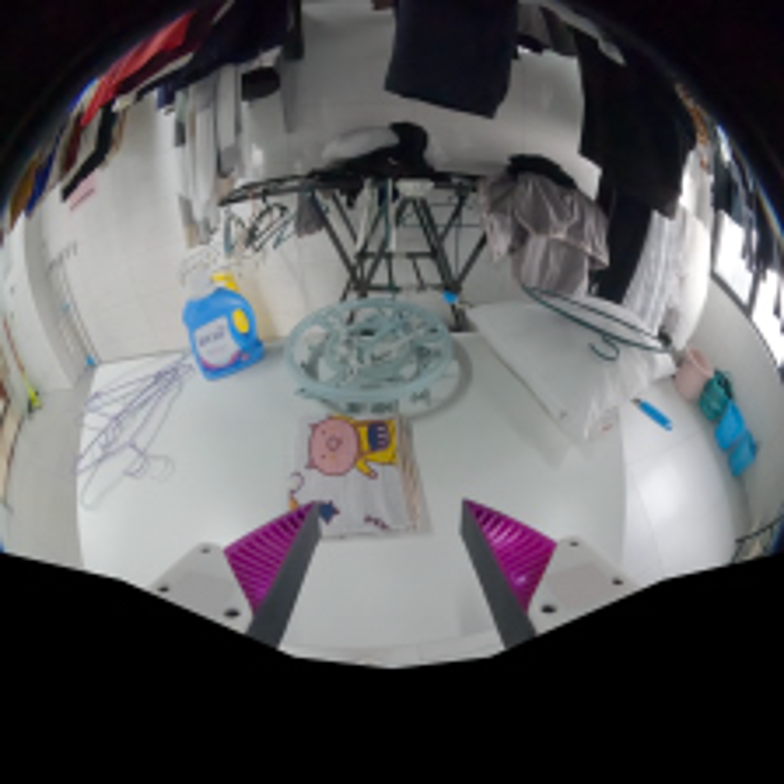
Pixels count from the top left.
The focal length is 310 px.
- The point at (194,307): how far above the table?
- 170 millimetres
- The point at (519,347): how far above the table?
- 93 millimetres
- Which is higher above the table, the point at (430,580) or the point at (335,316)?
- the point at (335,316)
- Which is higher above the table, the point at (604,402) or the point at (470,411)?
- the point at (604,402)
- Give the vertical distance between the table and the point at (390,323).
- 60 millimetres
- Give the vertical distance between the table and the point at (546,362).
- 100 millimetres
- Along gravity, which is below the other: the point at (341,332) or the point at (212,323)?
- the point at (341,332)
